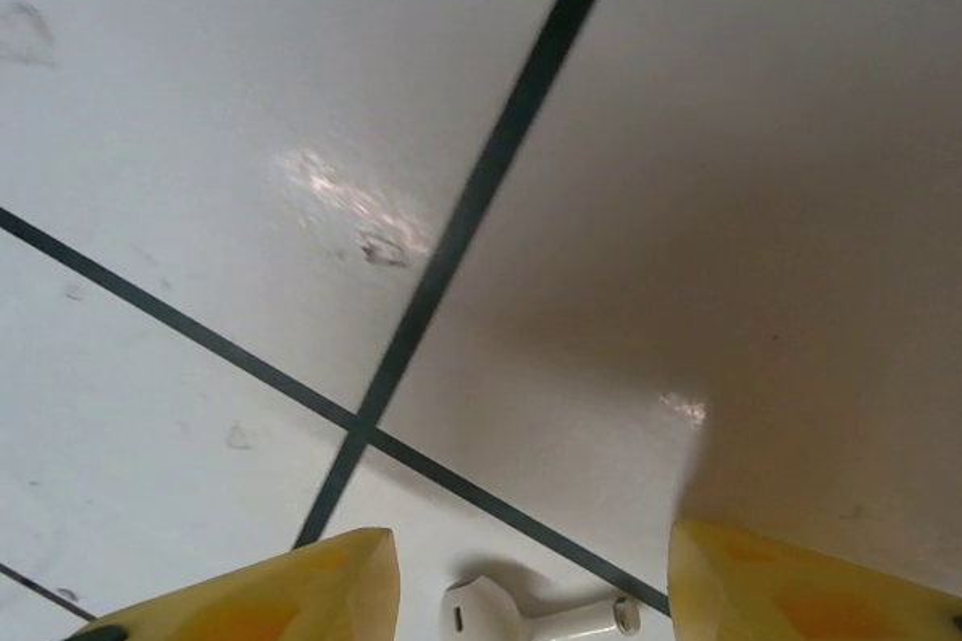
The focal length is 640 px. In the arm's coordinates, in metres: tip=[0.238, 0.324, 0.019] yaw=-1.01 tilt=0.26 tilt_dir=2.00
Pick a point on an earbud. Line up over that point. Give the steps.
Earbud: at (486, 633)
Where the gripper would land: (541, 522)
Gap right in the picture ≈ -0.008 m
Gap up in the picture ≈ -0.022 m
Picture right, in the arm's axes = (cos(yaw), sin(yaw)) = (cos(-1.01), sin(-1.01)) = (0.532, -0.847)
Picture up, in the arm's axes = (-sin(yaw), cos(yaw)) = (0.847, 0.532)
Move = gap right × picture right + gap up × picture up = -0.008 × (0.532, -0.847) + (-0.022) × (0.847, 0.532) = (-0.023, -0.005) m
Target = tip + move = (0.238, 0.324) + (-0.023, -0.005) = (0.215, 0.319) m
Length of the move = √((-0.023)² + (-0.005)²) = 0.024 m
Lined up to begin with (within 0.02 m)? 0.024 ≥ 0.02, so no
